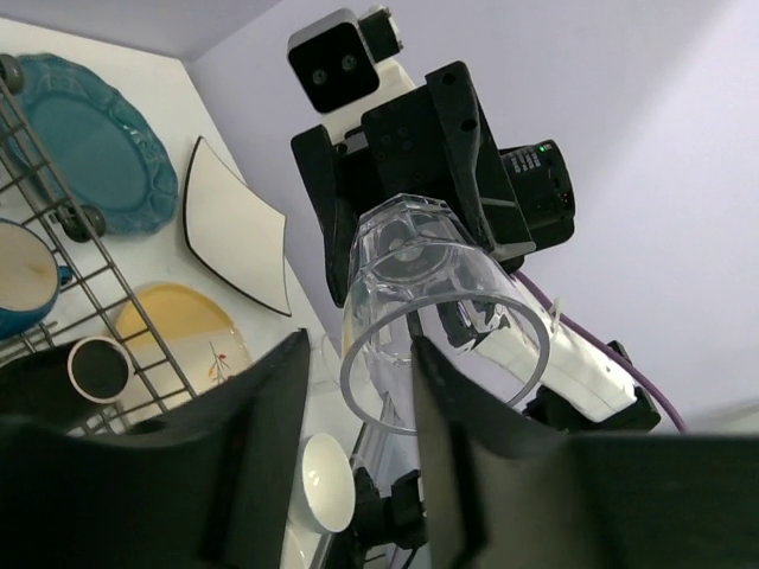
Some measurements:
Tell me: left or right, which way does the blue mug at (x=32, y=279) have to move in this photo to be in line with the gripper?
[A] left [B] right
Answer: B
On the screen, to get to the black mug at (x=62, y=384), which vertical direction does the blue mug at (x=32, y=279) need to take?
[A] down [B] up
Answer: A
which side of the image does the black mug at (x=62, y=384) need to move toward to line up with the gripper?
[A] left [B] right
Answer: B
